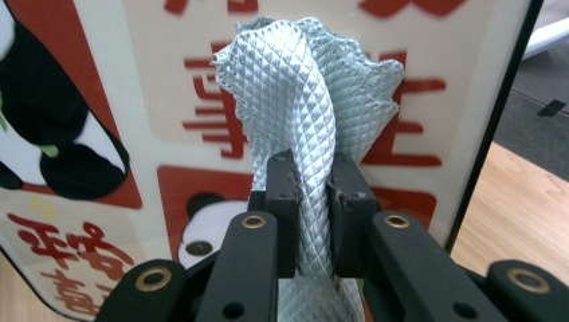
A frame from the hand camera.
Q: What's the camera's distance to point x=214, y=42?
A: 9.4 cm
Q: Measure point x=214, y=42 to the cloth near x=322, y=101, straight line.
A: 4.1 cm
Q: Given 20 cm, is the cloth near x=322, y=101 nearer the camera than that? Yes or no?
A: yes
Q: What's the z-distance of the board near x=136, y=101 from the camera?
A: 12.0 cm
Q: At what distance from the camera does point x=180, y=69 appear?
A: 10.7 cm
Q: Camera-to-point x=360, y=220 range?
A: 7.6 cm
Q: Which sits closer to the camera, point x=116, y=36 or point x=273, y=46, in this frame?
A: point x=273, y=46
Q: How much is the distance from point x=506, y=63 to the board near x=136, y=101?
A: 13.1 cm
